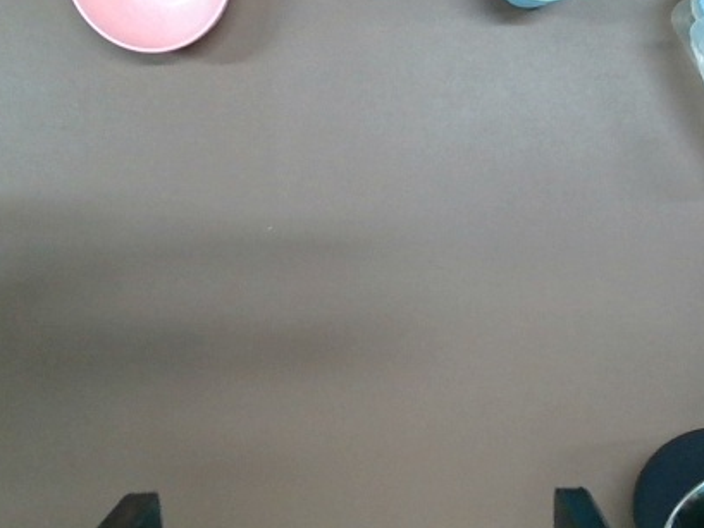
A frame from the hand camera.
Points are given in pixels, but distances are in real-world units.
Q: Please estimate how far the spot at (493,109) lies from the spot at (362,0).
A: Straight line: 14.9cm.
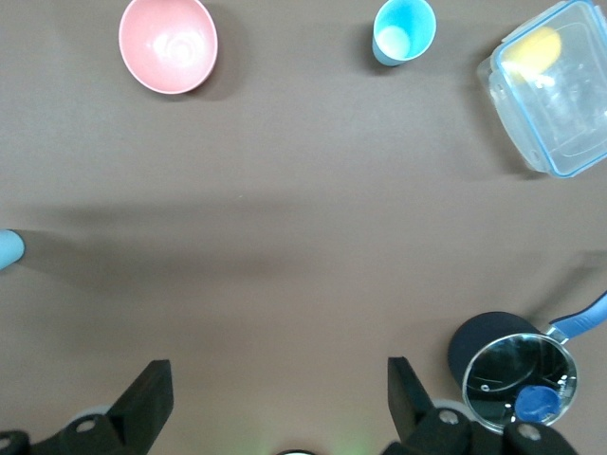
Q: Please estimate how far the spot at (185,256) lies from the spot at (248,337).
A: Straight line: 18.1cm.
